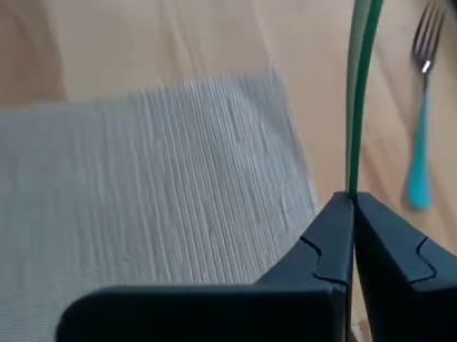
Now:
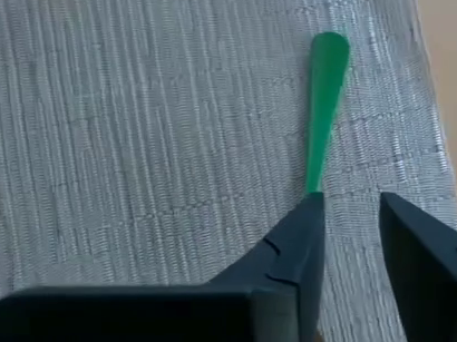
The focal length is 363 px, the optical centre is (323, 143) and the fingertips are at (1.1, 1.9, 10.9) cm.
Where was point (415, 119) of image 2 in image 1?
[296, 186]
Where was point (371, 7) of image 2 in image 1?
[262, 113]
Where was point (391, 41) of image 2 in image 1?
[277, 136]
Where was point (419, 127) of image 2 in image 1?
[299, 191]
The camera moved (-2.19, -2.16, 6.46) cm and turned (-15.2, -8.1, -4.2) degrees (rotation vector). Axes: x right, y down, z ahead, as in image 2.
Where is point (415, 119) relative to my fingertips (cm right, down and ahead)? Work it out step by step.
In image 1: (296, 186)
Lens distortion: small
Corrected for the turn = (296, 186) rotated by (15.2, 8.1, 4.2) degrees = (348, 89)
Shift in x = 348 - 415 = -67 px
Pixels from centre = 348 - 323 = 25 px
Depth = (focal length × move right - pixels from centre × move ahead) / shift = (363 × (-2.19) - 25 × 6.46) / (-67) = (-794.97 - 161.5) / (-67) = -956.47 / (-67) = 14.3 cm
Right of the camera = (x - centre x) × depth / focal length = (415 - 323) × 14.3 / 363 = 3.6 cm
Down from the camera = (y - centre y) × depth / focal length = (119 - 143) × 14.3 / 363 = -0.9 cm
Offset = (right, down, depth) - fingertips = (3.6, -0.9, 14.3) - (1.1, 1.9, 10.9) = (2.5, -2.8, 3.4) cm
If I closed now, would that point be between the fingertips? no
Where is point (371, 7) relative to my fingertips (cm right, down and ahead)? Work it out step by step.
In image 1: (262, 113)
Lens distortion: small
Corrected for the turn = (262, 113) rotated by (15.2, 8.1, 4.2) degrees = (318, 10)
Shift in x = 318 - 371 = -53 px
Pixels from centre = 318 - 323 = -5 px
Depth = (focal length × move right - pixels from centre × move ahead) / shift = (363 × (-2.19) - (-5) × 6.46) / (-53) = (-794.97 - (-32.3)) / (-53) = -762.67 / (-53) = 14.4 cm
Right of the camera = (x - centre x) × depth / focal length = (371 - 323) × 14.4 / 363 = 1.9 cm
Down from the camera = (y - centre y) × depth / focal length = (7 - 143) × 14.4 / 363 = -5.4 cm
Offset = (right, down, depth) - fingertips = (1.9, -5.4, 14.4) - (1.1, 1.9, 10.9) = (0.8, -7.3, 3.5) cm
If I closed now, would that point be between the fingertips? no
